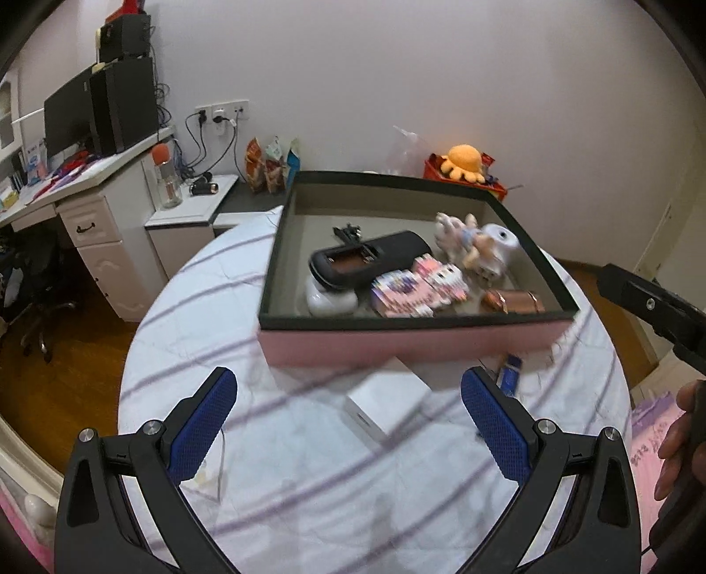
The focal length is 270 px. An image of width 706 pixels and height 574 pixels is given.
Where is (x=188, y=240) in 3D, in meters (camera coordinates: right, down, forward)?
(-0.592, -0.187, 0.885)

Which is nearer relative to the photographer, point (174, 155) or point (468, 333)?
point (468, 333)

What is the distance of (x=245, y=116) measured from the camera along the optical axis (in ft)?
2.96

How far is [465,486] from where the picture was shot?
13.9 cm

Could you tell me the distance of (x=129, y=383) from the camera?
0.546 feet

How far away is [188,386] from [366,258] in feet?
0.61

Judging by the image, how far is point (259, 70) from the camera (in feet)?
2.51

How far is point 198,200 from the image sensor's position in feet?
2.99

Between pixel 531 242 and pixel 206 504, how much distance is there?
0.39m

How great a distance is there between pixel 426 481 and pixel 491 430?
4.09 inches

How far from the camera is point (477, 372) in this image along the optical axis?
97 millimetres

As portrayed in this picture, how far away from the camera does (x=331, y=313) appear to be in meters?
0.23

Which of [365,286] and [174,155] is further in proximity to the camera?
[174,155]

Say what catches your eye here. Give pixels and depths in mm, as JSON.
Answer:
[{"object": "white box", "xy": [383, 406], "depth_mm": 165}, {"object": "rose-gold tube", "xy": [513, 301], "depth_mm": 200}, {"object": "doll", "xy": [463, 236], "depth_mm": 259}, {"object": "striped white cloth", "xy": [309, 476], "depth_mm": 143}, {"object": "blue tube", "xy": [509, 375], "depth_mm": 191}, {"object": "black case", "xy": [366, 263], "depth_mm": 241}]

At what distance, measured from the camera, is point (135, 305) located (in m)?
0.92

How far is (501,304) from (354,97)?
1.03 meters

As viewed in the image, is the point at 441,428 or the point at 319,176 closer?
the point at 441,428

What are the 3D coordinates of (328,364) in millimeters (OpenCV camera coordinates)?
(-14, 54, 197)
